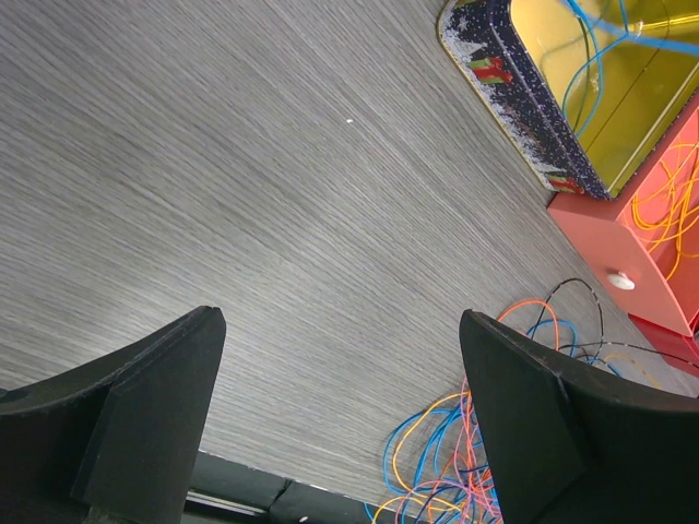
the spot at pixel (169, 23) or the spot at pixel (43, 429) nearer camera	the spot at pixel (43, 429)
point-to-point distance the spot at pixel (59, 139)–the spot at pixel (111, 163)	0.9 inches
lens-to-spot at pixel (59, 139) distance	7.4 inches
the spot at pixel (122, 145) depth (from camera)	7.9 inches
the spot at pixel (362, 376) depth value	12.1 inches
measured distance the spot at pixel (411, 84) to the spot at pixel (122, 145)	6.5 inches
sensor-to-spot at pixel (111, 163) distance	7.9 inches
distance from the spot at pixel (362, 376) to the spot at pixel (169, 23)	9.4 inches
